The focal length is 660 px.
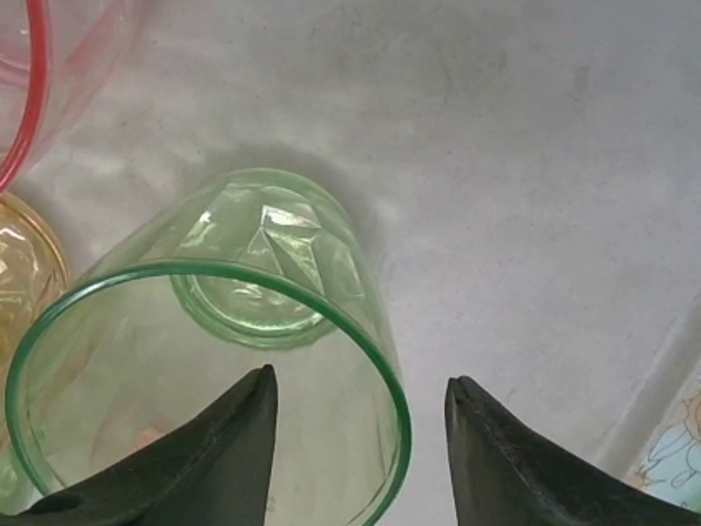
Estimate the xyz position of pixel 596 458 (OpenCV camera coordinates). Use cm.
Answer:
(9.6, 7.6, 24.8)

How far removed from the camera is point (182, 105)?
19.5cm

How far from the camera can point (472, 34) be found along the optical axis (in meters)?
0.185

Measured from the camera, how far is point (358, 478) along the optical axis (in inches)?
6.13

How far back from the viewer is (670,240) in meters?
0.210

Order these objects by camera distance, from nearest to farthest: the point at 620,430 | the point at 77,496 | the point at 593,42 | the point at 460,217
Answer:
the point at 77,496, the point at 593,42, the point at 460,217, the point at 620,430

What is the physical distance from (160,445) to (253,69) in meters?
0.124

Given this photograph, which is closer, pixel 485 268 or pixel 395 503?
pixel 485 268

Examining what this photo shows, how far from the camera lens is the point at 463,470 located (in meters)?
0.117

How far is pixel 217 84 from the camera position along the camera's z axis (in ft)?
0.630

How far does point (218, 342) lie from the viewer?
0.754 ft

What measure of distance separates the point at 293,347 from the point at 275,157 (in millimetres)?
67

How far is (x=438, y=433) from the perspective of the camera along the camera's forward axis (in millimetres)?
246

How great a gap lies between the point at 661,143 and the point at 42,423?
0.184 metres

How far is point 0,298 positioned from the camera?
0.176 metres

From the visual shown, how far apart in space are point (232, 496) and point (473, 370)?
0.490 feet

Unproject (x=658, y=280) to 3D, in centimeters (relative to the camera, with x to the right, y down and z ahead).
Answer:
(10.3, 0.6, 21.6)

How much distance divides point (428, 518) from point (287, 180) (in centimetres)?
15.4

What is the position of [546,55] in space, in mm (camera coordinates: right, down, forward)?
(55, -58, 187)

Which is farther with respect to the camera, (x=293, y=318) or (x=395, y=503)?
(x=395, y=503)

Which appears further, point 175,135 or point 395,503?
point 395,503

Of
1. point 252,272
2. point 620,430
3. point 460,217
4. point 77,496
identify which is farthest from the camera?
point 620,430

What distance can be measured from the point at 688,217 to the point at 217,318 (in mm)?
158
